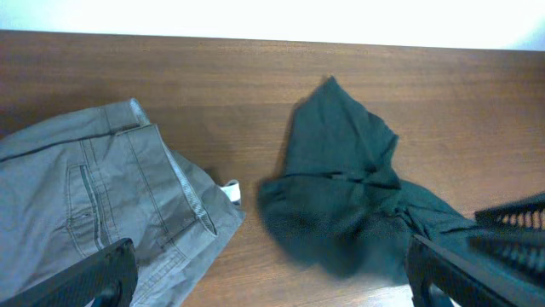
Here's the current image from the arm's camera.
Seen from the camera, the spot at pixel <123, 83> lies at a depth of 18.1in.
The segment joining the spot at pixel <123, 83> and the spot at pixel <470, 116> has a length of 28.3in.
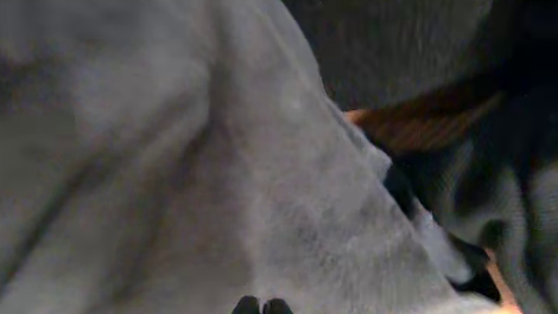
Seen from the camera, the spot at pixel <493, 288> lies at a depth of 4.6in.
The segment joining the spot at pixel <470, 100> and the spot at pixel <469, 40> has a length of 0.7in.
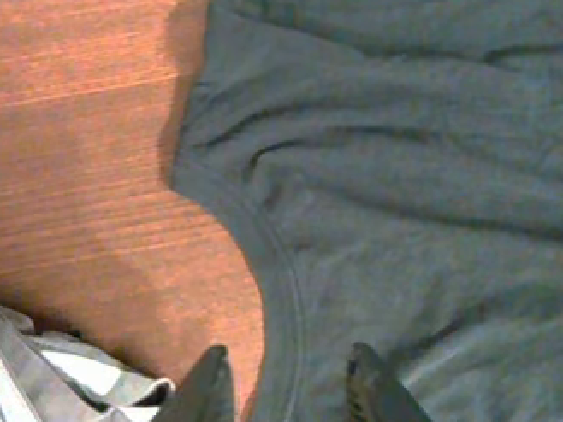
Seen from the camera, the spot at pixel <497, 356> lies at a depth of 14.8in.
The segment joining the spot at pixel <411, 322> and the spot at pixel <149, 82> has a length of 9.0in.
